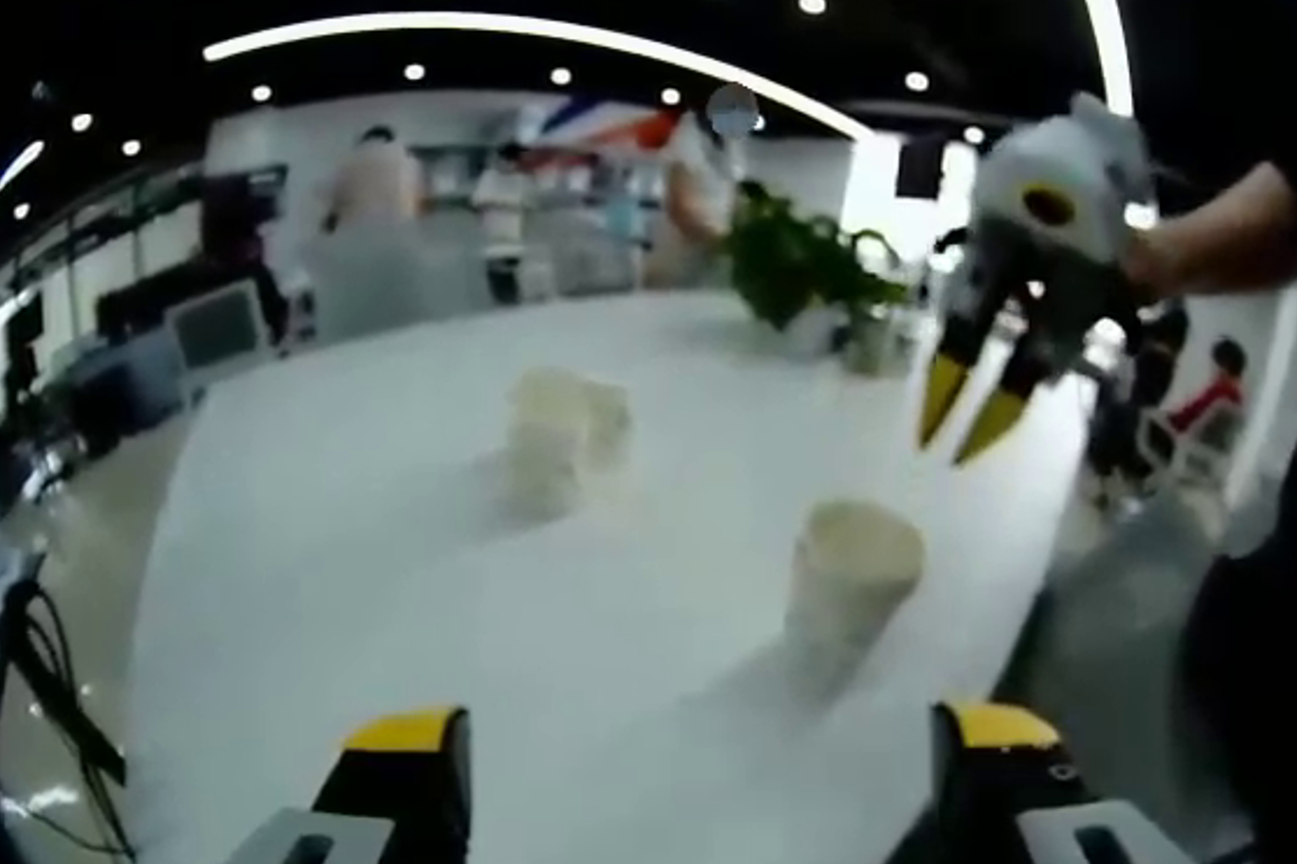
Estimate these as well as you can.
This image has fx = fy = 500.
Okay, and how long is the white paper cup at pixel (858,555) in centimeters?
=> About 9.3 cm.
